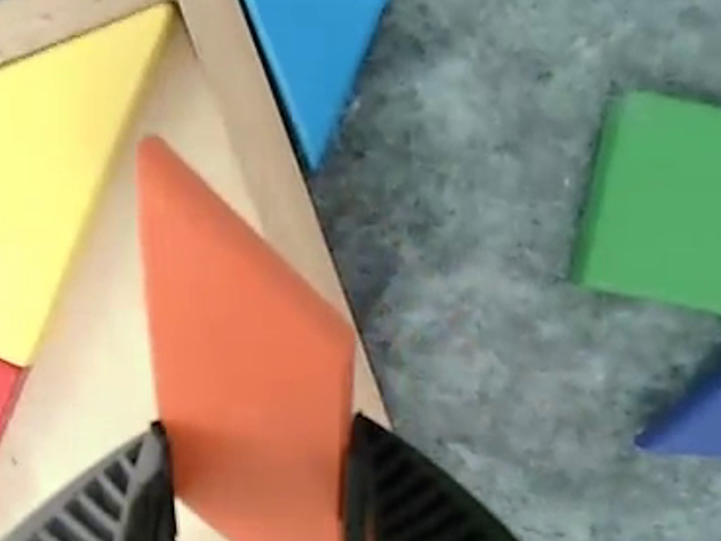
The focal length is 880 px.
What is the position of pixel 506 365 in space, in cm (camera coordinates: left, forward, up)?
(-2.7, 16.4, -1.8)

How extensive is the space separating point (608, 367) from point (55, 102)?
0.110m

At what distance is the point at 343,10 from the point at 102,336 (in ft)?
0.234

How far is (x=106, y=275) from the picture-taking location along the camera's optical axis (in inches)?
6.25

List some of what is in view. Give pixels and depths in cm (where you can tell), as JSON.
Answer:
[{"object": "orange parallelogram", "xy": [243, 371]}, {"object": "green square", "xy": [694, 204], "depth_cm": 15.6}, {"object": "light blue triangle", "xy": [302, 8], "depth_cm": 15.4}]

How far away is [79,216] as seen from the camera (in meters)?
0.156

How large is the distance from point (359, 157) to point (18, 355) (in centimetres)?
7.2

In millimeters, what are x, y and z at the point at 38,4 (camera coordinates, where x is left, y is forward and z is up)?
(54, 149, 44)

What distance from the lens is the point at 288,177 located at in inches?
6.17

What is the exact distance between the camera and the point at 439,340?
0.537 ft

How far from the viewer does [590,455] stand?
6.55 inches

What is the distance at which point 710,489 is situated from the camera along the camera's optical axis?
0.168 meters

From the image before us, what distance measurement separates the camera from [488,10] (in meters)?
0.159

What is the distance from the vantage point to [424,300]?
16.3 cm
